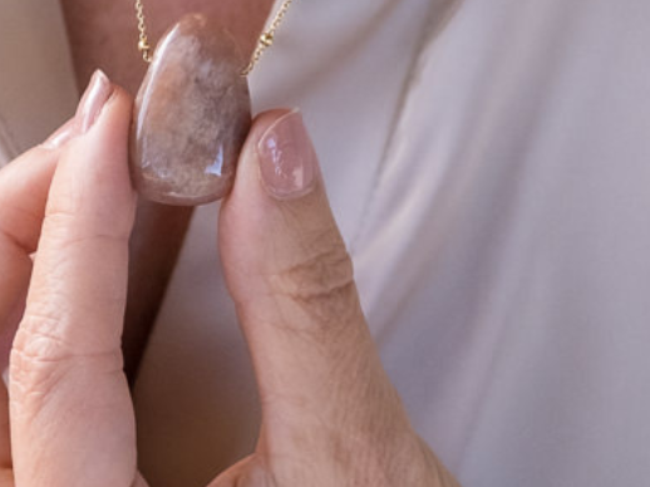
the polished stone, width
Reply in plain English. 0.8 in, roughly.
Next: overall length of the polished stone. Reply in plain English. Somewhere around 1.3 in.
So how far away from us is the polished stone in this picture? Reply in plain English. Estimated at 14.1 in.
